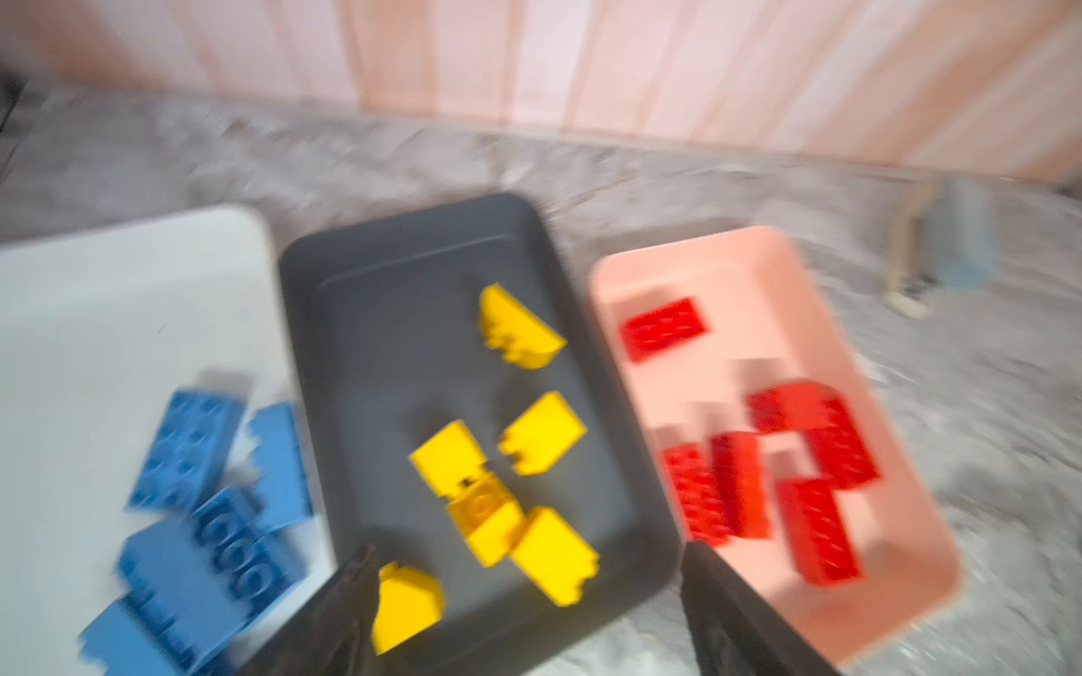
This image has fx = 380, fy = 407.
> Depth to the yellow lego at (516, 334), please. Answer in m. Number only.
0.257
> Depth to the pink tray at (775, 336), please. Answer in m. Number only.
0.332
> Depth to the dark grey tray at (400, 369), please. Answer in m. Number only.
0.270
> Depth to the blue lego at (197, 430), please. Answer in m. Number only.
0.220
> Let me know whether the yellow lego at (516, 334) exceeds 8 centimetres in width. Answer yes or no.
No.
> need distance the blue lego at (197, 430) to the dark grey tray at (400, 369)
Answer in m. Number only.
0.117
